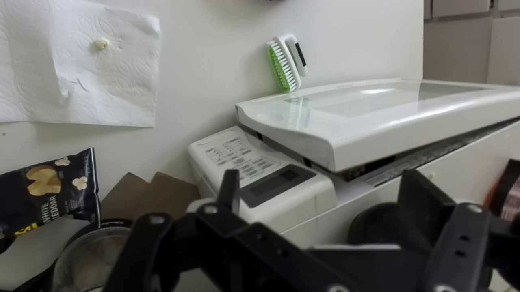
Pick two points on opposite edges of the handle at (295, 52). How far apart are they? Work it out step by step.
Actual size ≈ 8.4 cm
Edges: (286, 34), (306, 73)
Apparent size = √((306 - 286)² + (73 - 34)²) = 44 px
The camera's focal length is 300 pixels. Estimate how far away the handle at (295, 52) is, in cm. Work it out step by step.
Distance from the camera = focal length × actual size / apparent size = 300 × 8.4 / 44 = 57.3 cm
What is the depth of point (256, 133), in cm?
51.2
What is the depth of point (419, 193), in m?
0.140
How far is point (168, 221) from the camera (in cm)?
10.7
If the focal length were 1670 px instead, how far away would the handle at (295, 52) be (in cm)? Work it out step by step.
Distance from the camera = focal length × actual size / apparent size = 1670 × 8.4 / 44 = 318.8 cm
